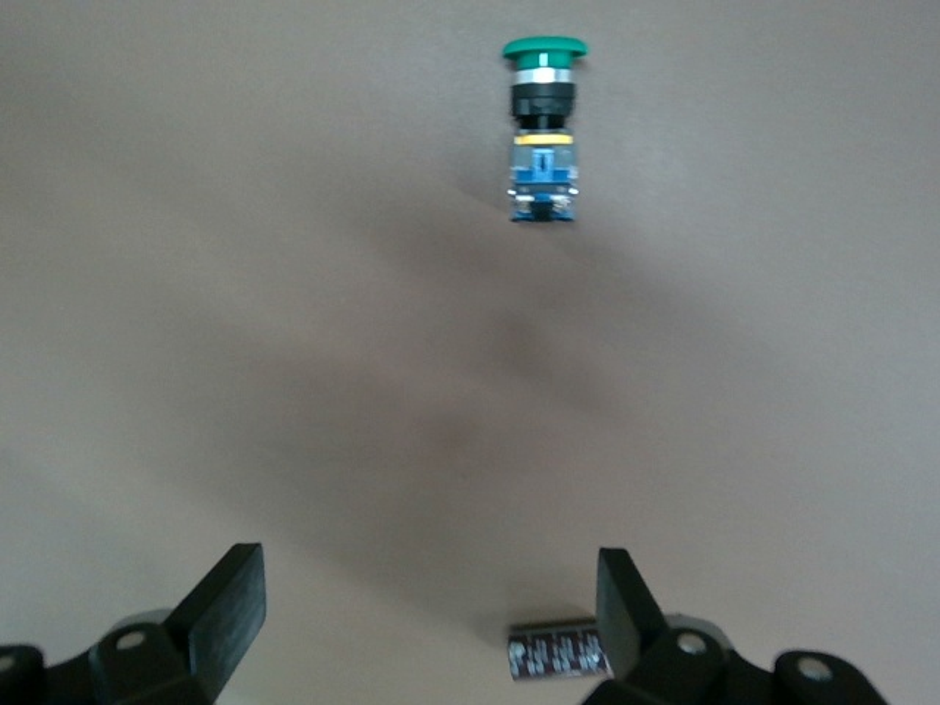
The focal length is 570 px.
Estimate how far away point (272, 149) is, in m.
0.29
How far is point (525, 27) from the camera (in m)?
0.27
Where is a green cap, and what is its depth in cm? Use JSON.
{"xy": [533, 52], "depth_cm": 24.4}
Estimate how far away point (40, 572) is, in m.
0.41
